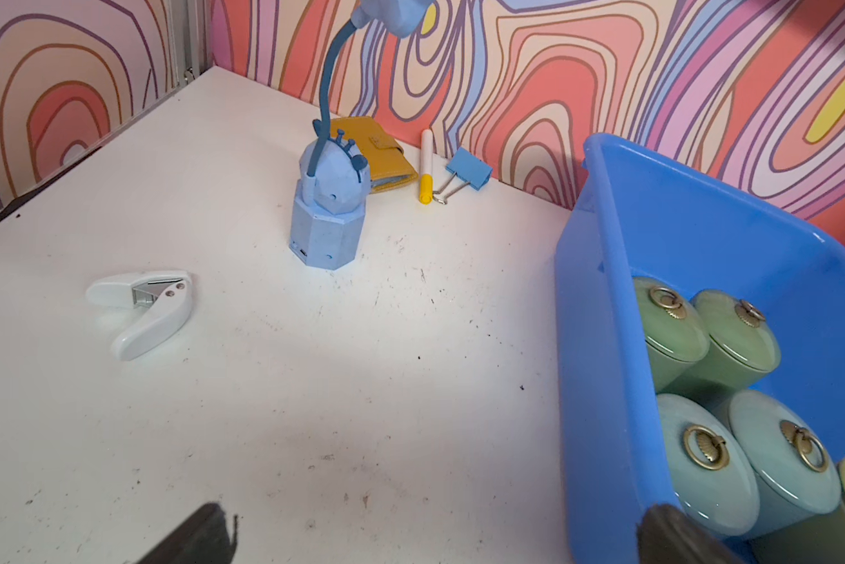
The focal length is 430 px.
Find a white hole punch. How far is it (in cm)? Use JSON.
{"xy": [165, 314], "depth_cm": 28.2}
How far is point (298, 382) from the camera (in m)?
0.307
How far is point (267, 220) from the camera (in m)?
0.396
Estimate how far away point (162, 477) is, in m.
0.246
